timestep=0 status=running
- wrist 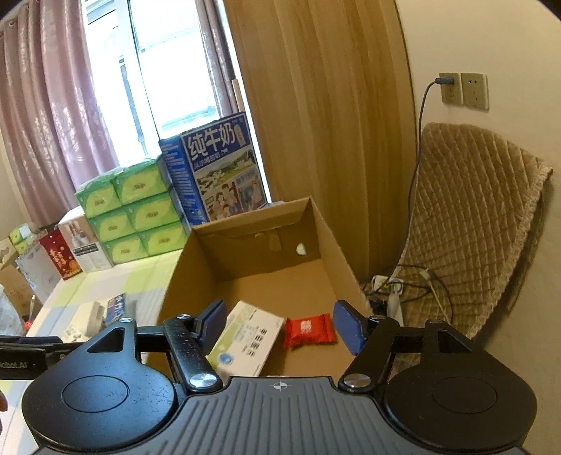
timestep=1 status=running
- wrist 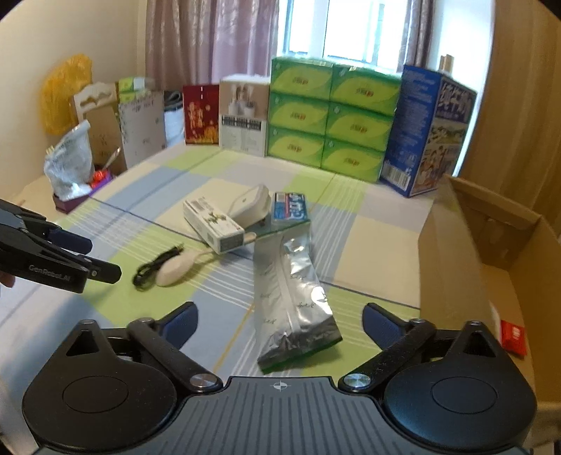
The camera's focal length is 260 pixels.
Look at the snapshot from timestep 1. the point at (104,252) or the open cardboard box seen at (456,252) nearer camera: open cardboard box seen at (456,252)
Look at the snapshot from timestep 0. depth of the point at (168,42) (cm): 124.5
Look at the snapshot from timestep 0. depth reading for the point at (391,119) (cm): 67.7
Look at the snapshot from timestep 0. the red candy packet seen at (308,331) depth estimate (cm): 33.4
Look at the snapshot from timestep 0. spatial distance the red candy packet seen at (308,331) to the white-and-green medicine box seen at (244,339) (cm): 8.4
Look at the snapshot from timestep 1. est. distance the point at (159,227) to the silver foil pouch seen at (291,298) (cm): 25.5
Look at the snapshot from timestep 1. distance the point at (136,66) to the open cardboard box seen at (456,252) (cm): 224.9
